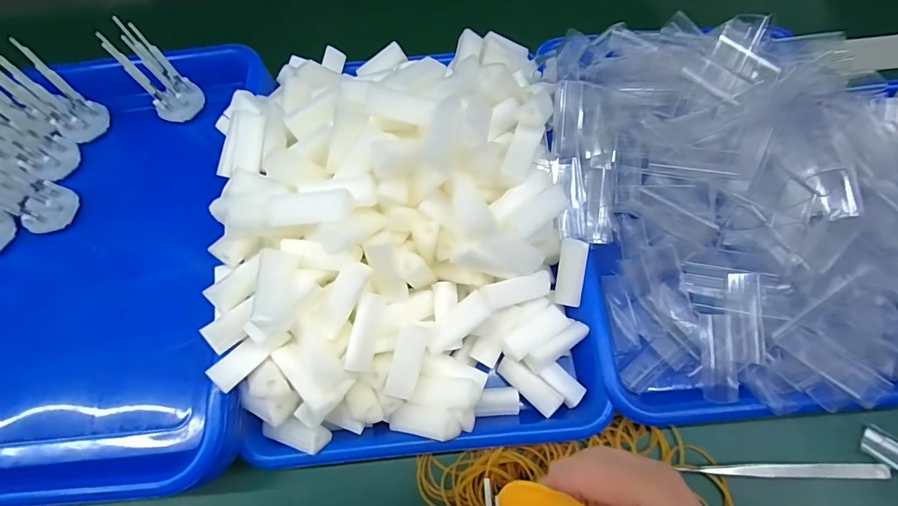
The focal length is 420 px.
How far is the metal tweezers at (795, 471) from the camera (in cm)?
27.2
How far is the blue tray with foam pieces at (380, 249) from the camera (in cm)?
28.3
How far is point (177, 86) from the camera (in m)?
0.309
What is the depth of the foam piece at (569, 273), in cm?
29.1
